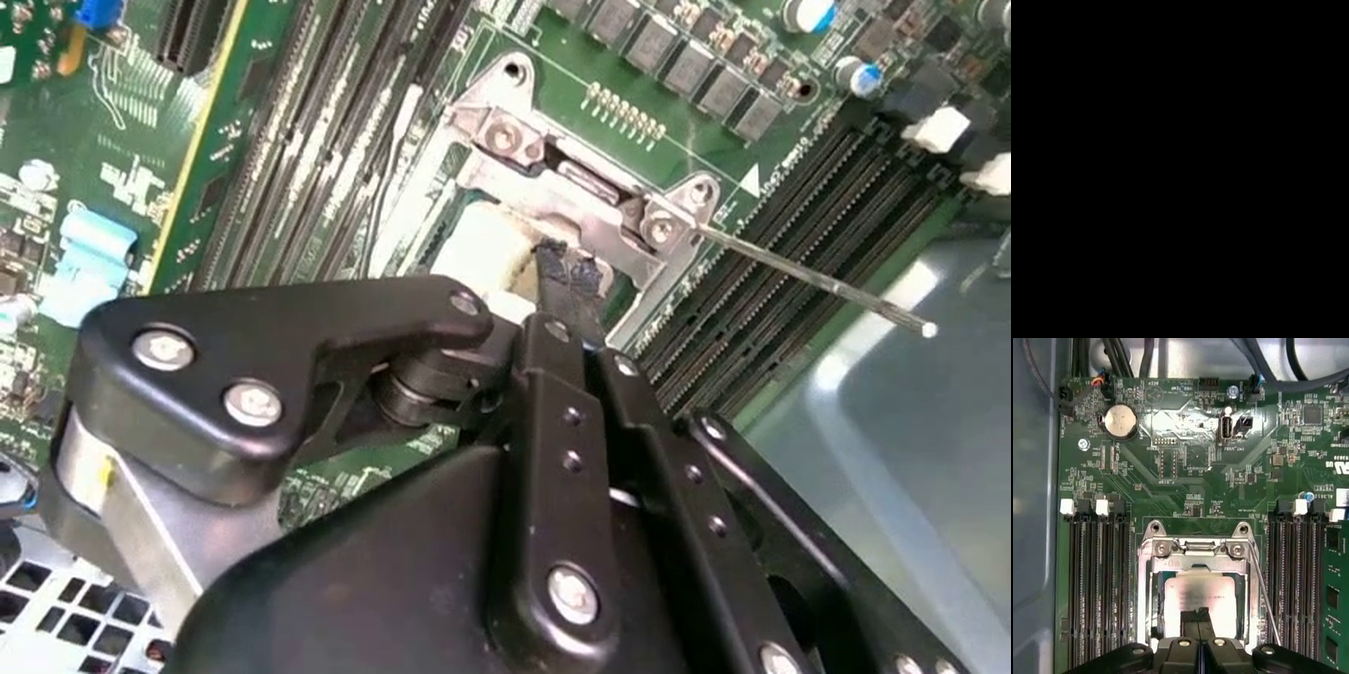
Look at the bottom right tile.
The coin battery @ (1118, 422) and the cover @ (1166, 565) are 92 millimetres apart.
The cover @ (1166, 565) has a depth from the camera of 168 millimetres.
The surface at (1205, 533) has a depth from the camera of 176 millimetres.
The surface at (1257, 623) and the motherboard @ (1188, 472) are 105 millimetres apart.
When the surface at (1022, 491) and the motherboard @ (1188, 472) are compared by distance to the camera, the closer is the surface at (1022, 491).
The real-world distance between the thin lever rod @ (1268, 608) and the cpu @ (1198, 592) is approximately 46 millimetres.
